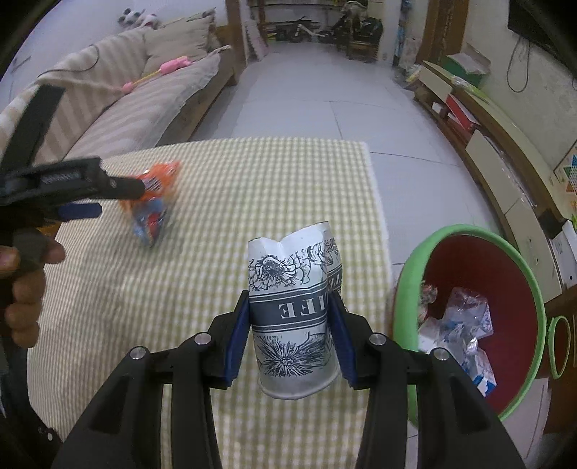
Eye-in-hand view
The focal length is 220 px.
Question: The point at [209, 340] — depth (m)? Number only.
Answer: 0.075

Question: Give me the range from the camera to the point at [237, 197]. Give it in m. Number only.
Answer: 0.245

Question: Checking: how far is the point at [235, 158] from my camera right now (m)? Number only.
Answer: 0.281

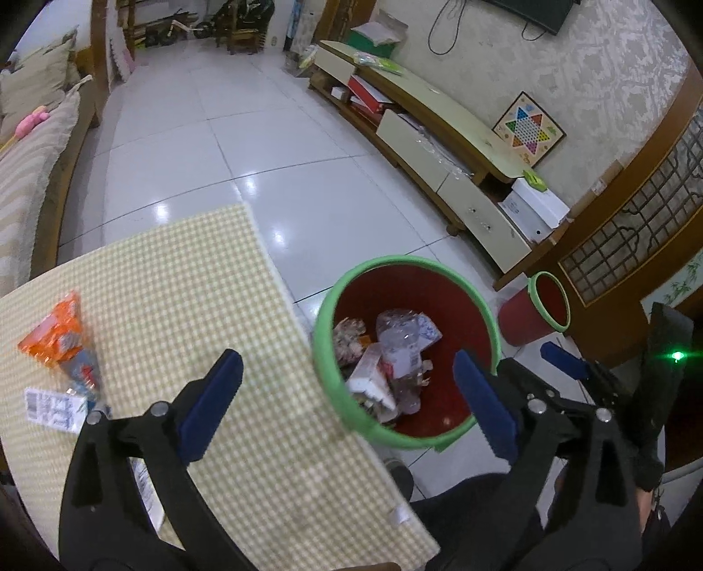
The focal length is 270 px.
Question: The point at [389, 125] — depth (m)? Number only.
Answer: 1.169

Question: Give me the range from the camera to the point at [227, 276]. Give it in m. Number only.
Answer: 0.286

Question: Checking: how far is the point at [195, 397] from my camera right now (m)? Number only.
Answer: 0.073

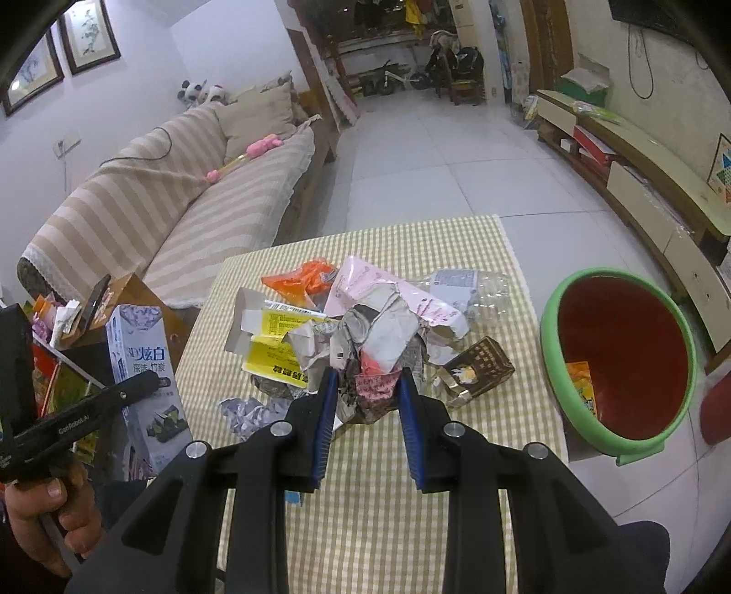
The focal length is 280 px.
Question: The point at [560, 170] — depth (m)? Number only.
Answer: 1.186

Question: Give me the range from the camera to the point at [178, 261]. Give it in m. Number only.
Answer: 0.741

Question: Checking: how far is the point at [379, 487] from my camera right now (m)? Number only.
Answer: 0.228

